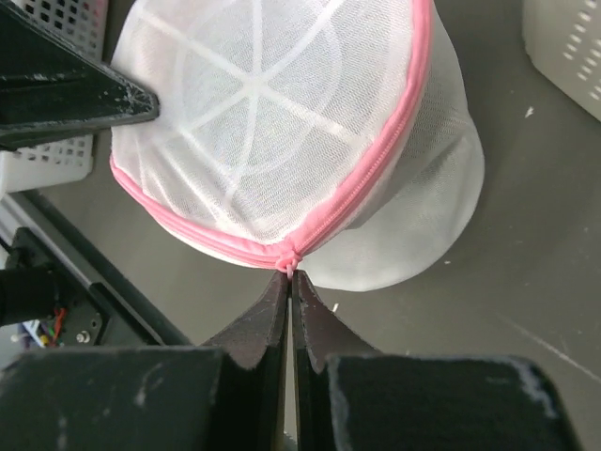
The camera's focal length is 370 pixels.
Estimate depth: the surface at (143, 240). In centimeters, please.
Roughly 38.3 centimeters from the viewpoint.
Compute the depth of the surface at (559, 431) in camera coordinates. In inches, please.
It's roughly 1.2 inches from the lens.
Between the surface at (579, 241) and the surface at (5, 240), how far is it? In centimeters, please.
They're about 64.0 centimeters apart.
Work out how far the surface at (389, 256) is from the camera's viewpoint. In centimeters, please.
Approximately 25.2 centimeters.
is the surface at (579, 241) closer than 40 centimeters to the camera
yes
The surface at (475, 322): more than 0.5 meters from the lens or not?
no
